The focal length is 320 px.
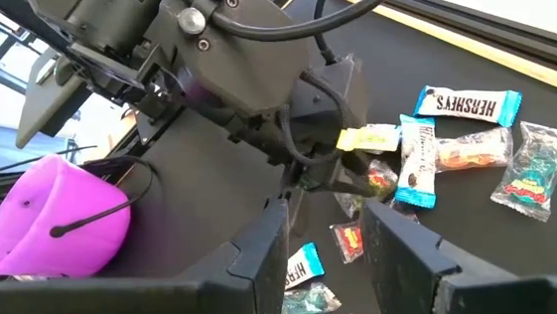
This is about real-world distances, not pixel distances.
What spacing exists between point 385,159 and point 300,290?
0.156m

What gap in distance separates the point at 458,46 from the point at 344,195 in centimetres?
20.2

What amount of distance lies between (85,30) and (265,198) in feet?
0.870

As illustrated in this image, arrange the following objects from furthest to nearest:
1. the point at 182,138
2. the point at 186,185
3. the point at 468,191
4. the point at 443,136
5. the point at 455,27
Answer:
the point at 182,138, the point at 186,185, the point at 455,27, the point at 443,136, the point at 468,191

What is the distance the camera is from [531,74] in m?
0.276

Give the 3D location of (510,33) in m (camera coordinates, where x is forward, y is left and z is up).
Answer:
(0.293, -0.224, 0.119)

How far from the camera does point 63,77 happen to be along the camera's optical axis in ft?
3.011

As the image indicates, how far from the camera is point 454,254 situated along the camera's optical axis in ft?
0.212

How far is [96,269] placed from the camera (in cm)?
50.5

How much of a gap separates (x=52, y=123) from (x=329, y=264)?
0.946 m

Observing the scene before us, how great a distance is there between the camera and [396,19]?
400 mm

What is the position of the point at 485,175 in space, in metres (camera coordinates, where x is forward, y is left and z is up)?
(0.263, -0.177, -0.016)

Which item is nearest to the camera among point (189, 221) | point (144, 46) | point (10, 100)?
point (144, 46)

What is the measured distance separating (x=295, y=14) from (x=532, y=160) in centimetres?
42.4

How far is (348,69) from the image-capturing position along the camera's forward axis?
22.1cm

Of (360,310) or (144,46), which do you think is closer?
(144,46)

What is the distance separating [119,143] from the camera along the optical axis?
2.218 ft

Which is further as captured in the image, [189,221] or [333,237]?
[189,221]

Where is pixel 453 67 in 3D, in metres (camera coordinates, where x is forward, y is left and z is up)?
(0.326, -0.184, 0.095)

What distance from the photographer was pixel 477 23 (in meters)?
0.320

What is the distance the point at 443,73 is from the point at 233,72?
0.262 metres

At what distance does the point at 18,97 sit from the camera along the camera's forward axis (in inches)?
121.76
